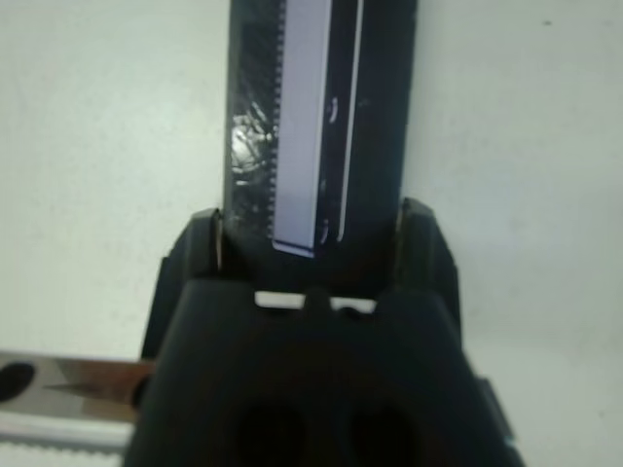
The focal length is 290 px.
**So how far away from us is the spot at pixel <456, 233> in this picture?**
Estimated at 10.7 centimeters.

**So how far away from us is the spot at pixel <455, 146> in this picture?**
Estimated at 10.3 centimeters.

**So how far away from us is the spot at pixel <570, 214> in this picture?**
Estimated at 10.5 centimeters.

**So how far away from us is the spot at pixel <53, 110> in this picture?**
Estimated at 10.2 centimeters.

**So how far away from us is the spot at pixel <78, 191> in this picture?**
Estimated at 10.5 centimeters.

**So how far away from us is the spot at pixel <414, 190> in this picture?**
Estimated at 10.4 centimeters.

